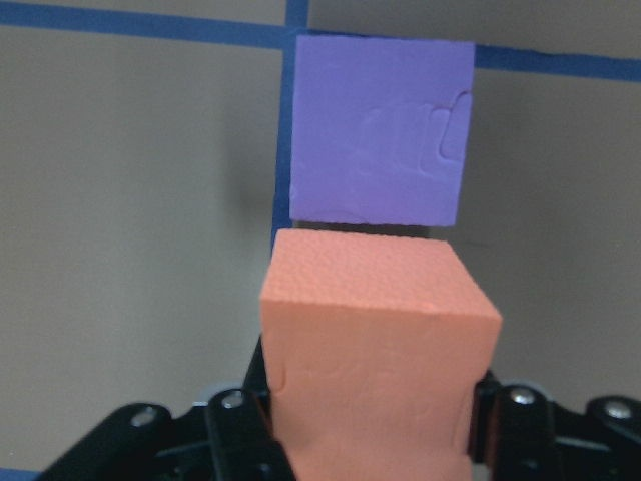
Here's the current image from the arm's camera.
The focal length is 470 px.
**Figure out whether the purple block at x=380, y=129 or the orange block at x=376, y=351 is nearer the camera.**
The orange block

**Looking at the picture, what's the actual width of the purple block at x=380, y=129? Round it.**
6 cm

